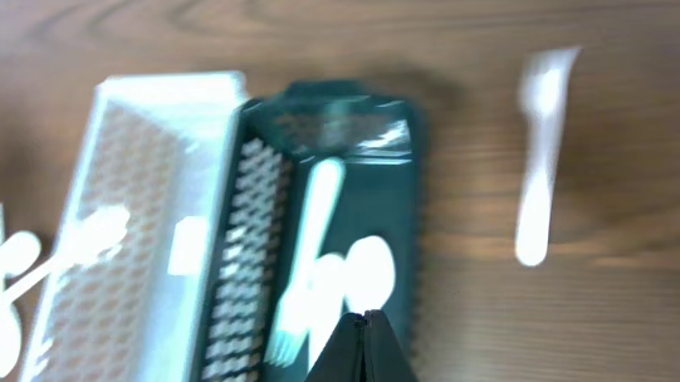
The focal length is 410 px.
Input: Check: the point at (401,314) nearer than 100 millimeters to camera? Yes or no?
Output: No.
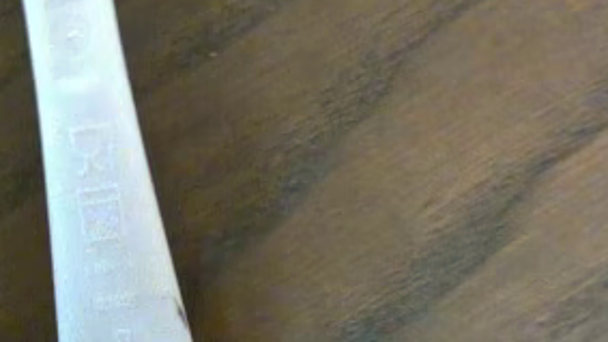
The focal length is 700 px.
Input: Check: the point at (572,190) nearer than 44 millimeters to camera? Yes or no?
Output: No.
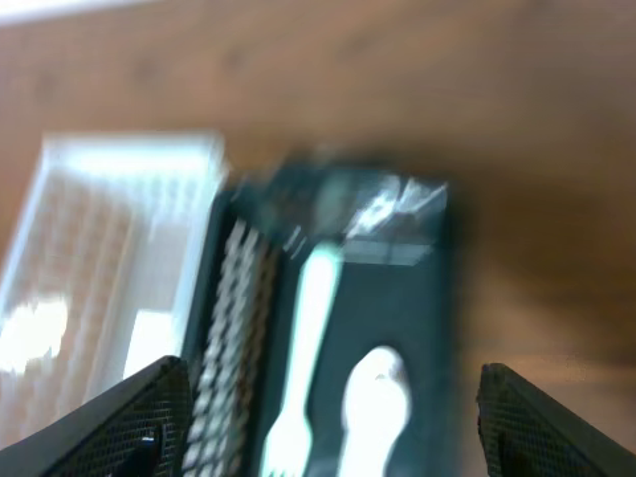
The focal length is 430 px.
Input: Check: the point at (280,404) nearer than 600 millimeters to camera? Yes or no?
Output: Yes.
